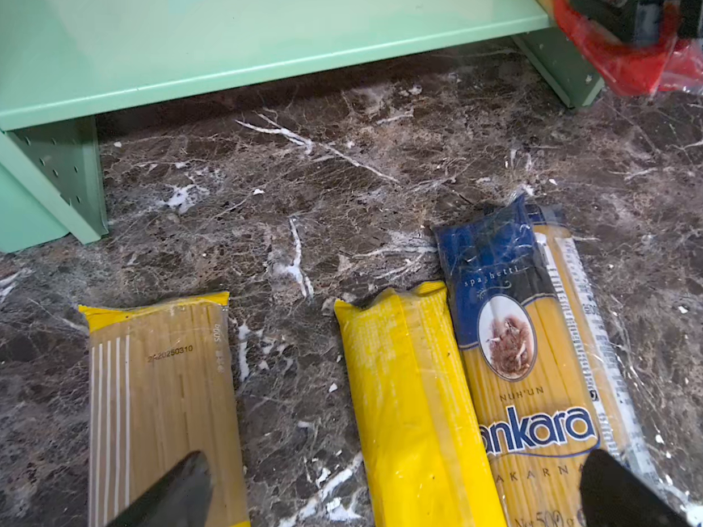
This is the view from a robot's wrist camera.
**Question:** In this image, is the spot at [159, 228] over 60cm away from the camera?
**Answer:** Nope

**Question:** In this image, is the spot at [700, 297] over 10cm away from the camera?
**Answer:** Yep

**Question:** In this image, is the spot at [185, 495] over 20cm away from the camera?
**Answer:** Nope

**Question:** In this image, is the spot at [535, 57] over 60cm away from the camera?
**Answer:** Nope

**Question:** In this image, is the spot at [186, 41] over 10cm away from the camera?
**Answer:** Yep

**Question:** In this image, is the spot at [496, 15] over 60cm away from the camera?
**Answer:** Nope

